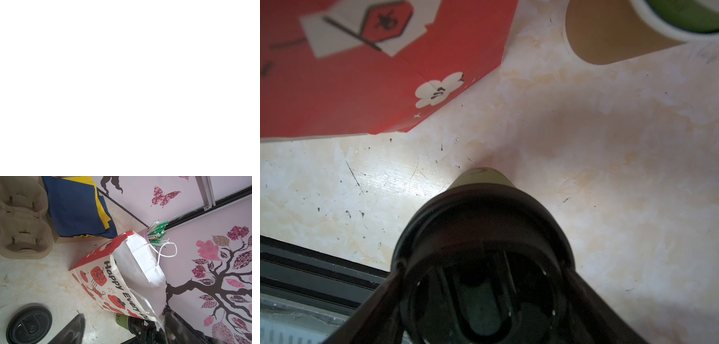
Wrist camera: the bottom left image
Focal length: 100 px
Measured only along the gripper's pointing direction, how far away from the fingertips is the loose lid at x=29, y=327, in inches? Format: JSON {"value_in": 3.9}
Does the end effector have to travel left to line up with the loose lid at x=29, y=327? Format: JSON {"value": true}
